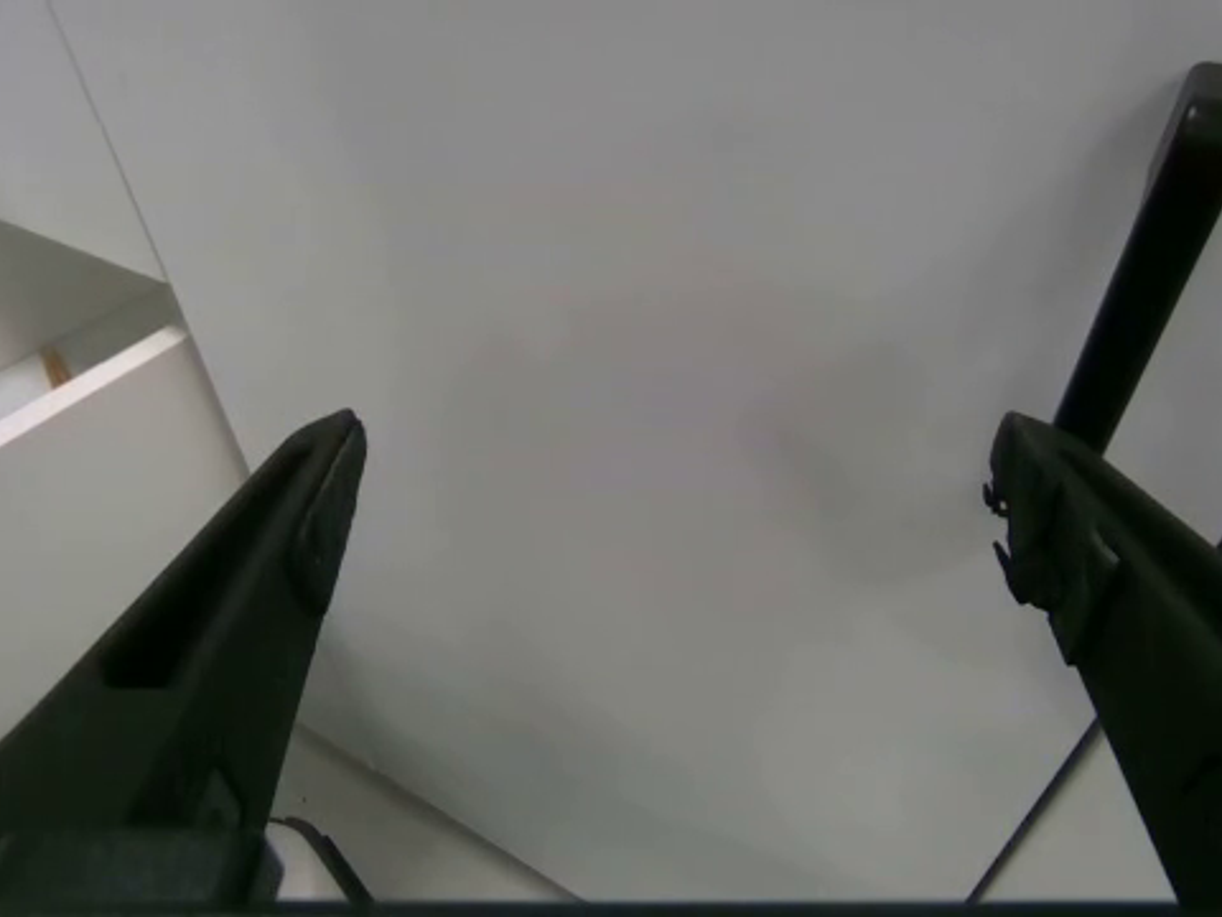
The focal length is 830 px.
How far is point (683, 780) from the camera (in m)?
0.379
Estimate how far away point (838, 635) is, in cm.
26.2
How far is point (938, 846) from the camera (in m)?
0.308
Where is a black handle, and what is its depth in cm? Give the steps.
Position in the image: (1164, 255)
Endpoints: (1130, 240), (1196, 265)
Size in the image = √((1196 − 1130)² + (265 − 240)²) = 71 px
Real size ≈ 1.2 cm
Distance = focal length × real size ÷ size in the image = 830 × 1.2 ÷ 71 = 14.0 cm
